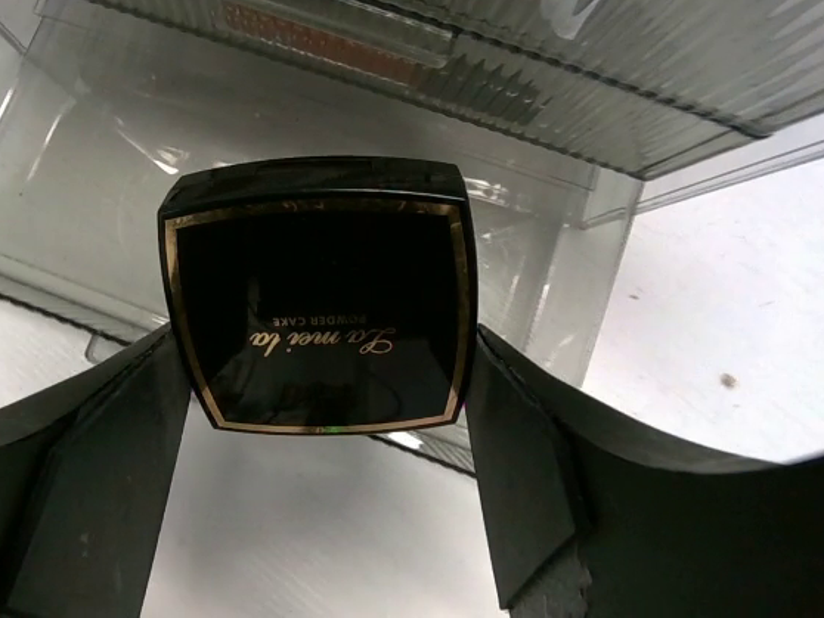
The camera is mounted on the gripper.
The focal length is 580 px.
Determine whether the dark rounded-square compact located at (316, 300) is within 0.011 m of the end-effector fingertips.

no

